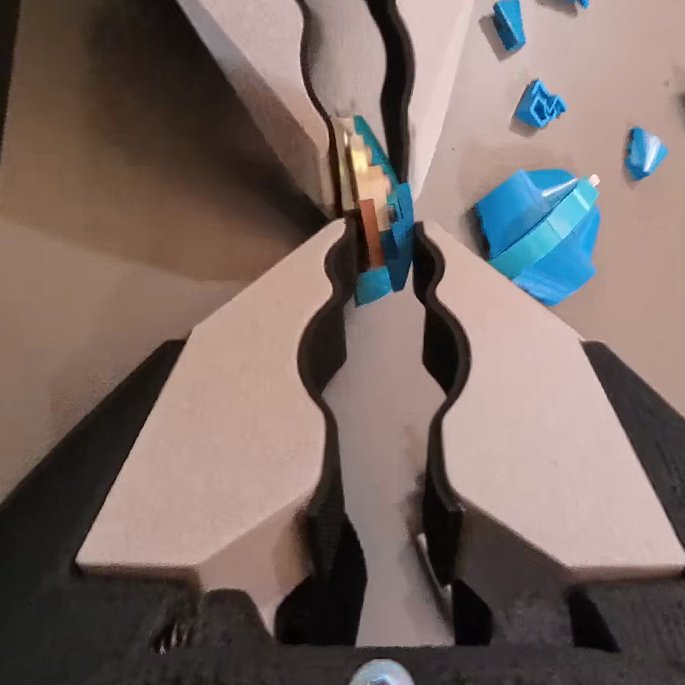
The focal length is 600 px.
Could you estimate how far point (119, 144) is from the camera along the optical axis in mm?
146

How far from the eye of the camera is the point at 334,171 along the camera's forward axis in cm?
13.9

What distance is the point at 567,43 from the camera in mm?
208

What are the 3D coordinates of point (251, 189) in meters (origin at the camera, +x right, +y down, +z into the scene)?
(-0.023, -0.041, 0.157)

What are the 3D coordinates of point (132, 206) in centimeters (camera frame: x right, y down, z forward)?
(-4.9, -3.3, 14.5)

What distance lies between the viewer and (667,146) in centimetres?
22.1

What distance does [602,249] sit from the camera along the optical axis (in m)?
0.200

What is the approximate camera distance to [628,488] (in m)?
0.072

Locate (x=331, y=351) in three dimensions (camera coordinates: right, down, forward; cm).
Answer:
(-0.1, 0.1, 10.8)

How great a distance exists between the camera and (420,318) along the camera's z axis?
170mm

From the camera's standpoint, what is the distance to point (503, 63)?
0.195 metres

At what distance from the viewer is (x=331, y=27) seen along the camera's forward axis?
172mm
